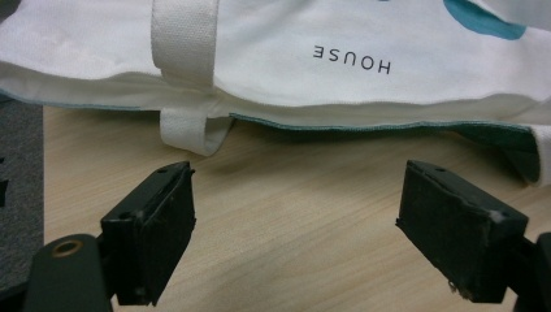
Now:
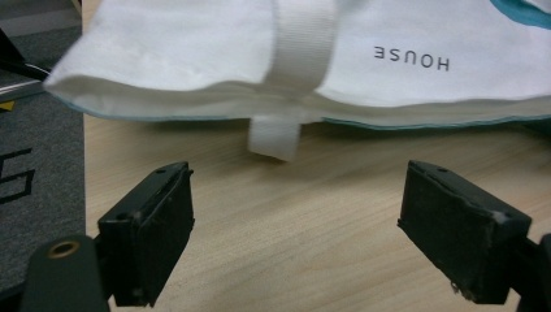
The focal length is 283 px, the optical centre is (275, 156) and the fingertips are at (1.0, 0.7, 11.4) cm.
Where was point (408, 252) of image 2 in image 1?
[380, 255]
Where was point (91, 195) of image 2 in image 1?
[51, 210]
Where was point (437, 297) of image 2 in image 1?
[408, 298]
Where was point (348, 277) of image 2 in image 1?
[321, 283]
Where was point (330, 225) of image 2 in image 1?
[301, 230]
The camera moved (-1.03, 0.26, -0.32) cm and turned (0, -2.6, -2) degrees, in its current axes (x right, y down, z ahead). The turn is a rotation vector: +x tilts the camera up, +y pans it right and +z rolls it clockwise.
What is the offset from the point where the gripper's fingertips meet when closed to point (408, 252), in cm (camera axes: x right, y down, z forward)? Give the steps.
Same point in image 1: (380, 255)
Lens distortion: small
Without the rotation = (380, 255) rotated by (0, 2.6, 2) degrees = (391, 261)
Disparity in x = 391 − 408 = -17 px
Pixels from centre = 391 − 275 = 116 px
Depth = (focal length × move right − pixels from centre × move ahead) ÷ disparity = (283 × (-1.03) − 116 × (-0.32)) ÷ (-17) = (-291.49 − (-37.12)) ÷ (-17) = -254.37 ÷ (-17) = 15.0 cm
Right of the camera = (x − centre x) × depth ÷ focal length = (408 − 275) × 15.0 ÷ 283 = 7.0 cm
Down from the camera = (y − centre y) × depth ÷ focal length = (252 − 156) × 15.0 ÷ 283 = 5.1 cm
Offset = (right, down, depth) − fingertips = (7.0, 5.1, 15.0) − (1.0, 0.7, 11.4) = (6.0, 4.4, 3.6) cm
Is that point where the fingertips would close? no
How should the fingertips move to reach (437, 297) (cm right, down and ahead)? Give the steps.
Same point in image 1: (408, 298)
Lens distortion: small
Without the rotation = (408, 298) rotated by (0, 2.6, 2) degrees = (419, 306)
Disparity in x = 419 − 437 = -18 px
Pixels from centre = 419 − 275 = 144 px
Depth = (focal length × move right − pixels from centre × move ahead) ÷ disparity = (283 × (-1.03) − 144 × (-0.32)) ÷ (-18) = (-291.49 − (-46.08)) ÷ (-18) = -245.41 ÷ (-18) = 13.6 cm
Right of the camera = (x − centre x) × depth ÷ focal length = (437 − 275) × 13.6 ÷ 283 = 7.8 cm
Down from the camera = (y − centre y) × depth ÷ focal length = (297 − 156) × 13.6 ÷ 283 = 6.8 cm
Offset = (right, down, depth) − fingertips = (7.8, 6.8, 13.6) − (1.0, 0.7, 11.4) = (6.8, 6.1, 2.2) cm
Is that point where the fingertips would close? no
